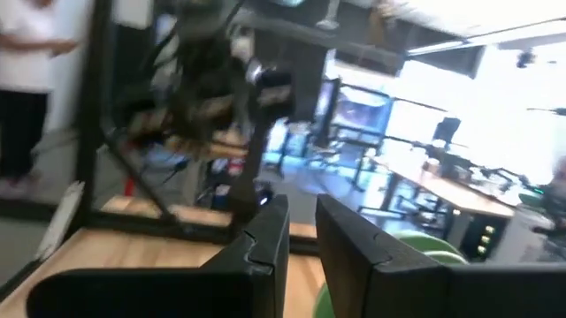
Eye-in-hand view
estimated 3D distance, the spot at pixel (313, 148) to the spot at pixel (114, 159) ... 366 centimeters
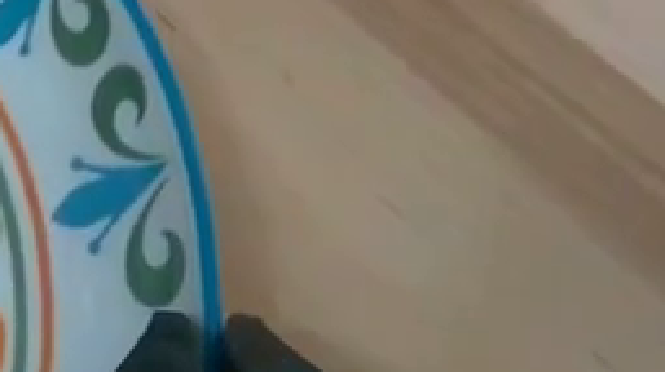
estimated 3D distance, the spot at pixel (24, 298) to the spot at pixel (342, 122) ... 5 centimeters
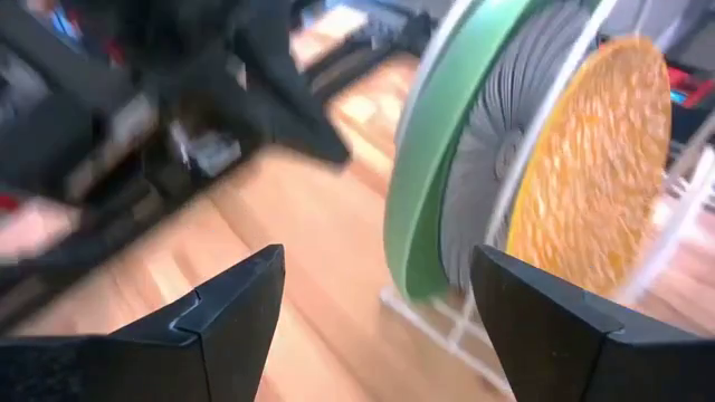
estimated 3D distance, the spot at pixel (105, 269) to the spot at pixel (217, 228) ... 14 centimeters
